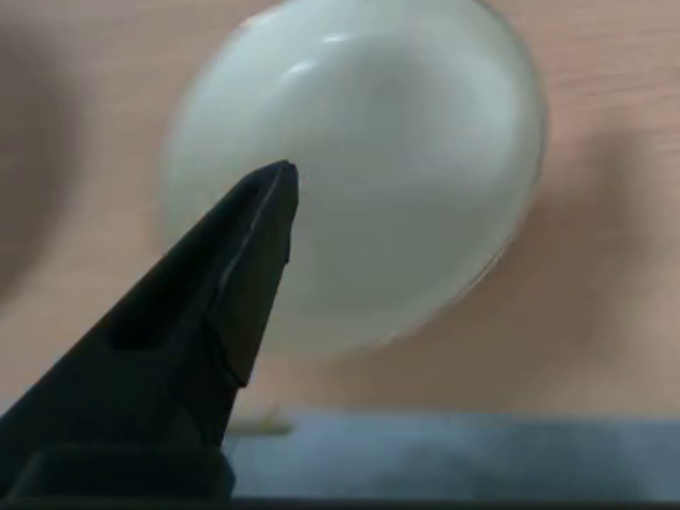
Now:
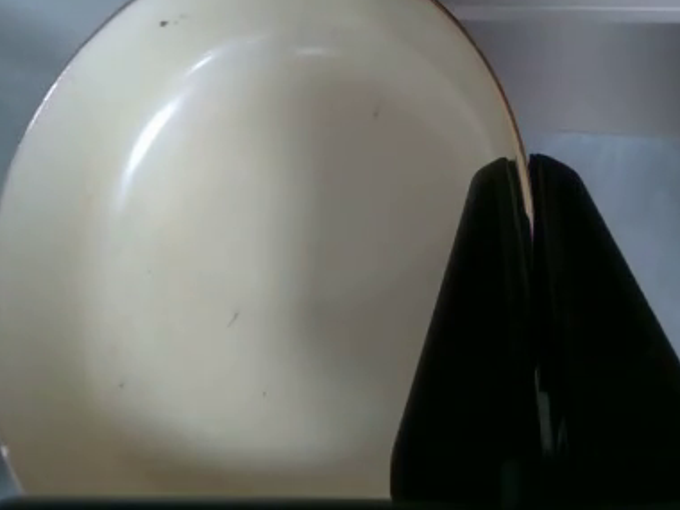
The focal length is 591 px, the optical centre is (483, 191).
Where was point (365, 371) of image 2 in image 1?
out of view
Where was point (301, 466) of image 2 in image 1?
out of view
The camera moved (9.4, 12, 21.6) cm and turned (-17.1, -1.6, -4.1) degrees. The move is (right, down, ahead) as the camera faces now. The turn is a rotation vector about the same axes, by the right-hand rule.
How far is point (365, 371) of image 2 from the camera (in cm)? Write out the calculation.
In image 1: out of view, so can't triangulate
Estimated depth ≈ 16.9 cm
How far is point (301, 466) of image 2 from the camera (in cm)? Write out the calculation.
In image 1: out of view, so can't triangulate
Estimated depth ≈ 16.4 cm
